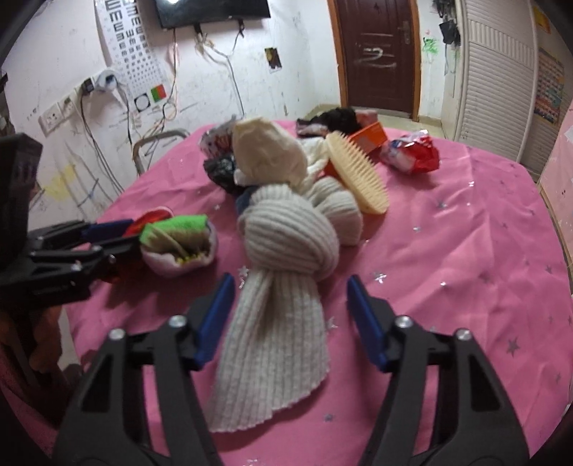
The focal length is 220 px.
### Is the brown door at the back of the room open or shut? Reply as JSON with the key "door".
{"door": "shut"}

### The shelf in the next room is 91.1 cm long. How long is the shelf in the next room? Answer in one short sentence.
The shelf is 91.1 cm long.

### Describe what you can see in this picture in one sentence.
A pile of socks and other soft items, with a pale ribbed knotted one in front, lies on a pink surface in a room with white, marked walls.

### Say the depth of the spot at pixel (285,262). (Unit: mm) Return JSON.
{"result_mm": 99}

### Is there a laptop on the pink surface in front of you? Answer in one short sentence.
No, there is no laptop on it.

